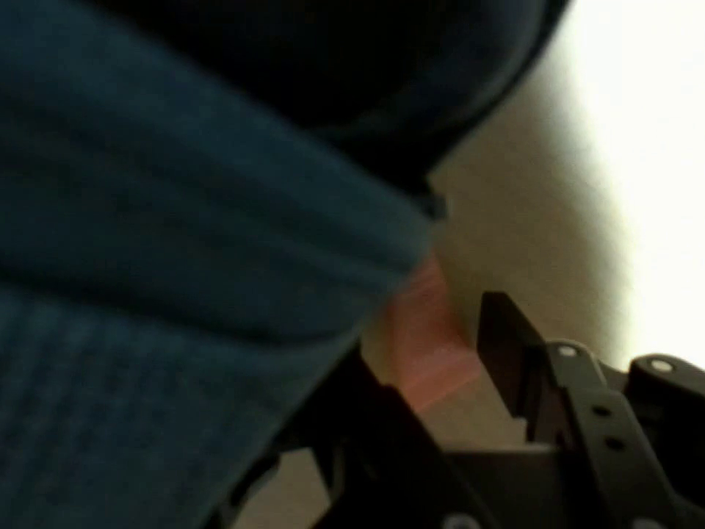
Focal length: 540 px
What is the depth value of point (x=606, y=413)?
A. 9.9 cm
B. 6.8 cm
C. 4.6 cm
A
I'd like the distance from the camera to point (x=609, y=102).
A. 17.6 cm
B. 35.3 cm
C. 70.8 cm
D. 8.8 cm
A
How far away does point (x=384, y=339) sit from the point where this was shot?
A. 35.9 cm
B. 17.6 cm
B
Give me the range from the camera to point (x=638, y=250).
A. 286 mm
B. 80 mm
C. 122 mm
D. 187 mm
D
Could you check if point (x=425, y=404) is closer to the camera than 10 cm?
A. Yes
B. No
B
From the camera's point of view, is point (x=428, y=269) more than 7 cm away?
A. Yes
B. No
A
